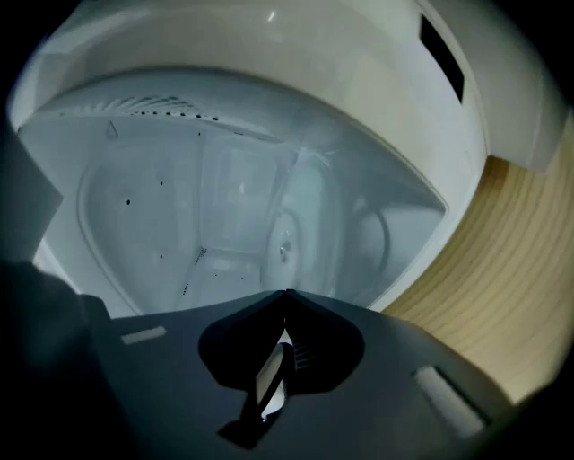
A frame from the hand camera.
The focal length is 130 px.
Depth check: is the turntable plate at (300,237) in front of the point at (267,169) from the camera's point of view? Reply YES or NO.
YES.
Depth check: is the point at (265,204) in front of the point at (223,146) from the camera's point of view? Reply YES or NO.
NO.
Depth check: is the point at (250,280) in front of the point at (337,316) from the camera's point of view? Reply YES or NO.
NO.
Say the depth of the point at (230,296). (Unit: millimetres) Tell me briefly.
Looks like 266 mm.
